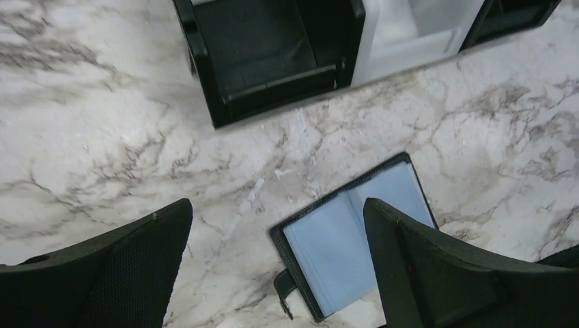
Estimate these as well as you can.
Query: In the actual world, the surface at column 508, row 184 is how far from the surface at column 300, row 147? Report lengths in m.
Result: That's roughly 0.261 m.
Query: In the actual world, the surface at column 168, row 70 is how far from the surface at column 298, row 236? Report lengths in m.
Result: That's roughly 0.176 m.
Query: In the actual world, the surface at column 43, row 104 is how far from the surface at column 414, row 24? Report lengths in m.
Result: That's roughly 0.337 m.
